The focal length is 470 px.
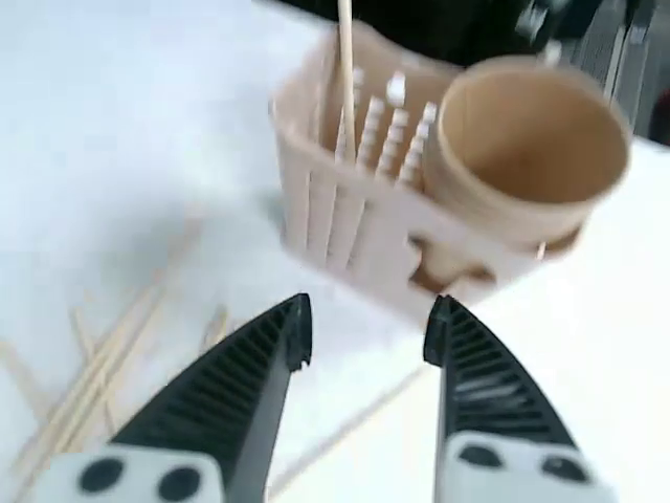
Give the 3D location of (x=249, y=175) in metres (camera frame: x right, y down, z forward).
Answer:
(-0.067, -0.058, 0.400)

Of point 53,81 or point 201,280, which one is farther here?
point 53,81

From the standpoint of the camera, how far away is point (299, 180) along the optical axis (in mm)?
256

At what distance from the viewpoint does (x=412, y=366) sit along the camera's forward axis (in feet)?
1.082

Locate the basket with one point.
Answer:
(345, 235)

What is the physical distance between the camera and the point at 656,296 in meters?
0.358

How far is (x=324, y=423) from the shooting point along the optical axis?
31.2cm

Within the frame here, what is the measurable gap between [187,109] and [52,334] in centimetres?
21.6

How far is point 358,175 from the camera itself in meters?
0.225

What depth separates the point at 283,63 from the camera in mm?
453

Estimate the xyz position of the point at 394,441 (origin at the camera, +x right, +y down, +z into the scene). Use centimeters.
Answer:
(4.2, 12.8, 31.0)

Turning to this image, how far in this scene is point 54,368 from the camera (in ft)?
1.054

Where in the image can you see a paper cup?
(522, 147)

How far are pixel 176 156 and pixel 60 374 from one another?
0.190 m

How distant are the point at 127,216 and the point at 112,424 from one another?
15.7 centimetres

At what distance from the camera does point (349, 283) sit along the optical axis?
347mm

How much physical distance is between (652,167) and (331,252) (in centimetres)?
29.6

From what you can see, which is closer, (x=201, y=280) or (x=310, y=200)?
(x=310, y=200)
